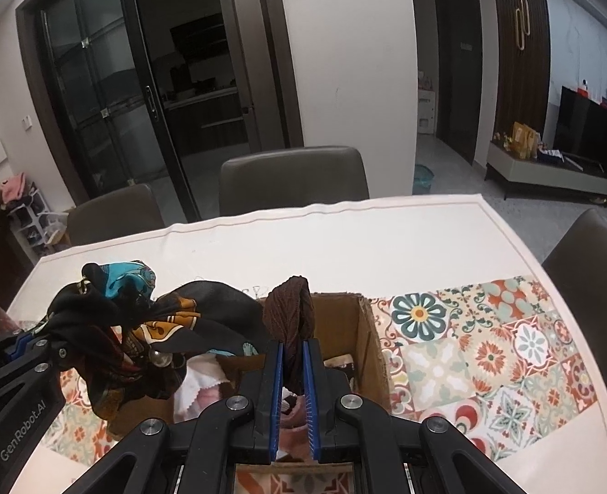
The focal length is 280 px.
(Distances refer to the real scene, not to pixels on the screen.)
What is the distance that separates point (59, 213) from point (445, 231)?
2.15 m

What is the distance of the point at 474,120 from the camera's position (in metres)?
2.33

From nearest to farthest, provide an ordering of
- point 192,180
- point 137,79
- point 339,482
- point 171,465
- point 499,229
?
point 171,465 → point 339,482 → point 499,229 → point 137,79 → point 192,180

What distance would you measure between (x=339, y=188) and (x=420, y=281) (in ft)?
1.08

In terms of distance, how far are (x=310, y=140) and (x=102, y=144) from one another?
131.2cm

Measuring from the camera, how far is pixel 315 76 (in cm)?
115.5

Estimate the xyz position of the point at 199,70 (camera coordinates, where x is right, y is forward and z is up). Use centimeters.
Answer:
(-131.3, 299.5, 236.7)

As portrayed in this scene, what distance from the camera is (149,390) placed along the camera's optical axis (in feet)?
0.45

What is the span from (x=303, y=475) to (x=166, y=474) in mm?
283

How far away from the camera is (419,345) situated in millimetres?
363

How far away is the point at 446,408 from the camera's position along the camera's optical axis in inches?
11.17

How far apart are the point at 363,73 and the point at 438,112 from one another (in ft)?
8.46

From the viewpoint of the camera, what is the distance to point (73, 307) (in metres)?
0.11

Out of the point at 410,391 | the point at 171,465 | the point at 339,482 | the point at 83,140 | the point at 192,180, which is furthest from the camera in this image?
the point at 192,180

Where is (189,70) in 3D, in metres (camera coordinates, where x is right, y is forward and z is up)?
(-1.453, 2.983, 2.377)

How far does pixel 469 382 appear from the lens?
0.30 meters

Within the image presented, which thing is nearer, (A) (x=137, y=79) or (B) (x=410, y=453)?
(B) (x=410, y=453)

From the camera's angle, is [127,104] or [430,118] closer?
[127,104]

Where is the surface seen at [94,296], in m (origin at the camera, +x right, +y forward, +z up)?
(-0.113, 0.120, -0.024)

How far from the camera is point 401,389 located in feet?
1.04

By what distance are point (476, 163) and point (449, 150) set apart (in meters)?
0.54

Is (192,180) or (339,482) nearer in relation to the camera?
(339,482)

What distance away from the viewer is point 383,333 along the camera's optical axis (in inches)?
15.26
